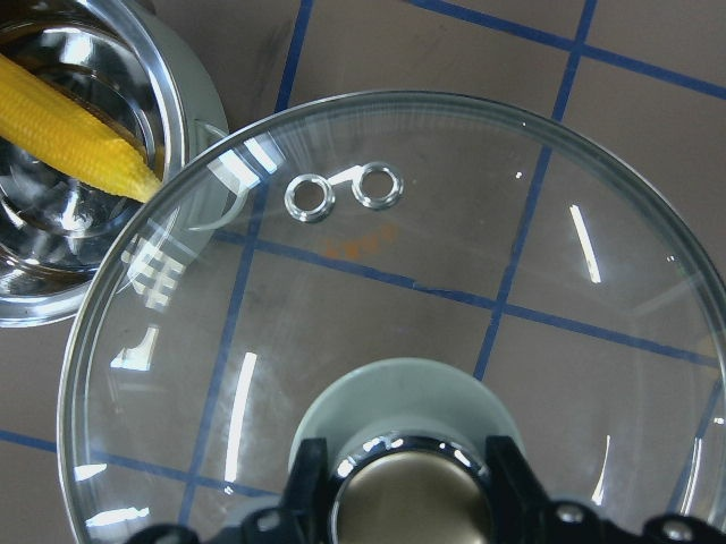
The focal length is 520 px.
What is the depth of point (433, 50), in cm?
45.2
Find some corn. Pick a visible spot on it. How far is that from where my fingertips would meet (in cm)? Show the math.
Where the fingertips would meet: pixel (405, 465), depth ≈ 16.0 cm
Corn: pixel (41, 119), depth ≈ 36.1 cm
Forward = object depth - fingertip depth = 36.1 - 16.0 = 20.1 cm
Right of the fingertips ≈ -23.8 cm
Down from the fingertips ≈ -16.3 cm
Straight-line distance = √(forward² + right² + down²) = √(20.1² + (-23.8)² + (-16.3)²) = 35.2 cm
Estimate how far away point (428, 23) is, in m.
0.448
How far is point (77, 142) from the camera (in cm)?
36.6
